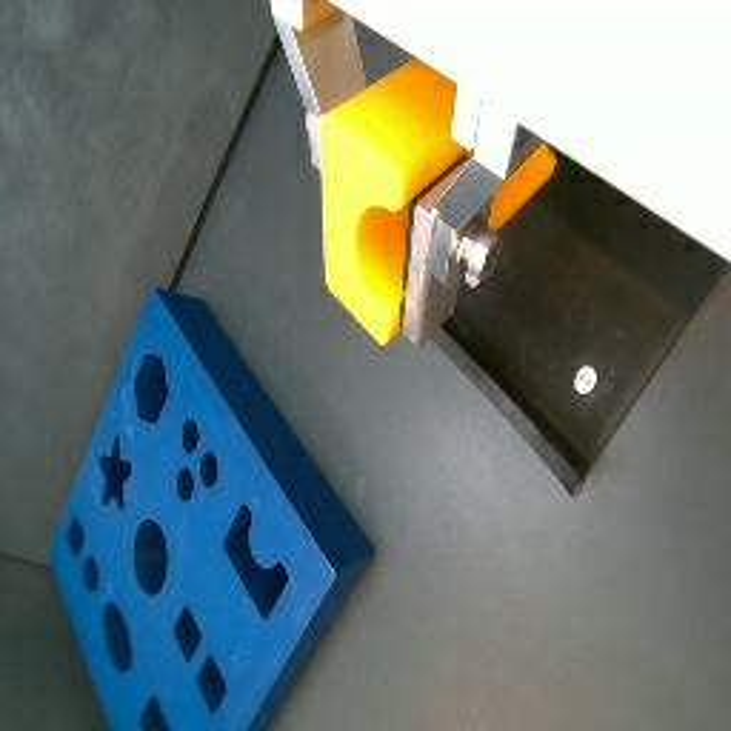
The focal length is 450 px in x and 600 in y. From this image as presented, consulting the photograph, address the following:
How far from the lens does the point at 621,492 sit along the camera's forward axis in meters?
0.231

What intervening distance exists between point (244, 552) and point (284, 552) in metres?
0.049

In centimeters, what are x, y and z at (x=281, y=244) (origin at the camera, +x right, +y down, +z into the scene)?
(-6.0, -7.4, 35.5)

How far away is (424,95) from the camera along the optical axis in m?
0.123

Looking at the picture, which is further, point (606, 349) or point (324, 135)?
point (606, 349)

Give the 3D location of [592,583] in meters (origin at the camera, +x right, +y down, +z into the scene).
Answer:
(0.125, 0.086, 0.236)

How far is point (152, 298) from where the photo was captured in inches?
13.92

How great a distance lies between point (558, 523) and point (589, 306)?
0.296 ft

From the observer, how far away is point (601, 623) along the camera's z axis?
0.233 metres

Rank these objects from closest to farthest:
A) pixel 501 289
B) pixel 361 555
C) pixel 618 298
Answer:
pixel 618 298, pixel 501 289, pixel 361 555

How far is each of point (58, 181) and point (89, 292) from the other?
0.240 ft

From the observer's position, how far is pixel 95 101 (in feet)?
1.150

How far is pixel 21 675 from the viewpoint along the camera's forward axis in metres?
0.416

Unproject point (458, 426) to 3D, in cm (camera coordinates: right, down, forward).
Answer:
(6.2, 2.7, 27.6)

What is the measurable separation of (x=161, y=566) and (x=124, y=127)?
27.1cm

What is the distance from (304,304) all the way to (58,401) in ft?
0.879

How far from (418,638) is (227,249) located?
0.274 metres

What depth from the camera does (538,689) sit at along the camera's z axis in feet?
0.807

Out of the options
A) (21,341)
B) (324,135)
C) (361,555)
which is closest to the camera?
(324,135)

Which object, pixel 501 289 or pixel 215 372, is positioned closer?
pixel 501 289

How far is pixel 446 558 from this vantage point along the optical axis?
27.6cm

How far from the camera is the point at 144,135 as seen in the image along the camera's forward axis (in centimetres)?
36.4

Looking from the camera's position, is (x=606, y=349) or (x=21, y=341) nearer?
(x=606, y=349)
